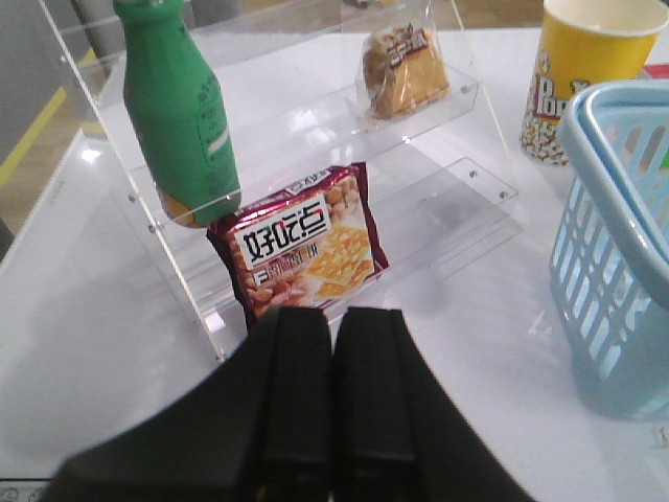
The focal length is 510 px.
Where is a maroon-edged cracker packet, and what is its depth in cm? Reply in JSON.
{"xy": [300, 246], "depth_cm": 41.7}
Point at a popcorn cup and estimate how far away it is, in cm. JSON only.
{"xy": [596, 41], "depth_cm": 49.1}
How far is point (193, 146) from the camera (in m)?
0.364
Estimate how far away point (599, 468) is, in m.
0.381
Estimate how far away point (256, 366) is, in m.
0.089
